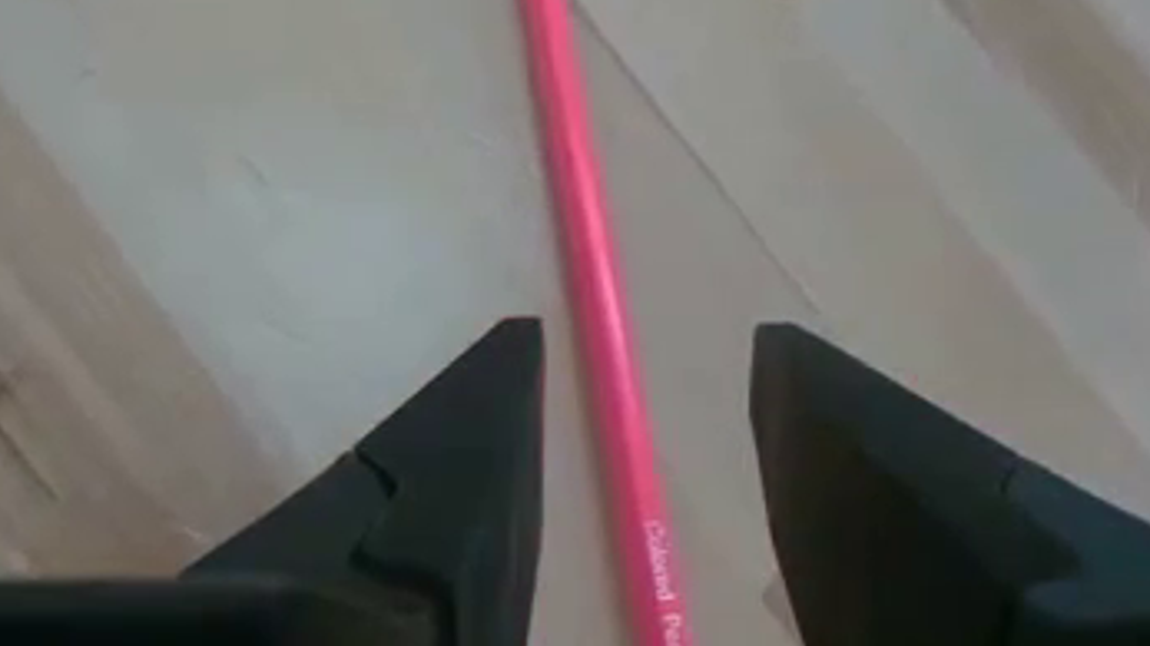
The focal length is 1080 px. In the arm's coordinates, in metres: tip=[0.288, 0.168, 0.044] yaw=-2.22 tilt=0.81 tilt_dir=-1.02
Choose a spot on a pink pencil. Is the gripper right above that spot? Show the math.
Pink pencil: pixel (654, 588)
Going straight down, the gripper lands at: (466, 443)
Offset right in the picture: about 0.029 m
Offset up in the picture: about -0.020 m
Picture right, in the arm's axes = (cos(yaw), sin(yaw)) = (cos(-2.22), sin(-2.22)) = (-0.605, -0.797)
Picture up, in the arm's axes = (-sin(yaw), cos(yaw)) = (0.797, -0.605)
Move = offset right * picture right + offset up * picture up = 0.029 * (-0.605, -0.797) + (-0.020) * (0.797, -0.605) = (-0.033, -0.011) m
Target = tip + move = (0.288, 0.168) + (-0.033, -0.011) = (0.255, 0.157) m
Length of the move = sqrt((-0.033)^2 + (-0.011)^2) = 0.035 m
Lined up (within 0.02 m)? 0.035 >= 0.02, so no
